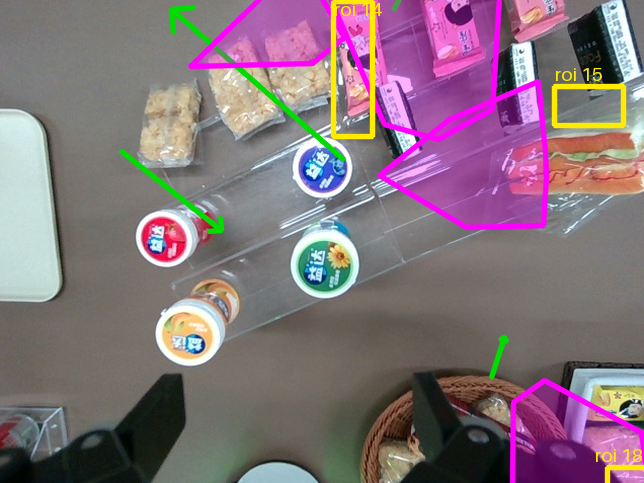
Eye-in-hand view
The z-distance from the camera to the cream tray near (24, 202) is 55 cm.
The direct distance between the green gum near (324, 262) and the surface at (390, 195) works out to 25 cm.
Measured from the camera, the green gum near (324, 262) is 31 cm away.
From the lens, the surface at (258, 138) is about 52 cm away.
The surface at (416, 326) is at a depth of 56 cm.
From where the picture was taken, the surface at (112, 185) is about 54 cm away.
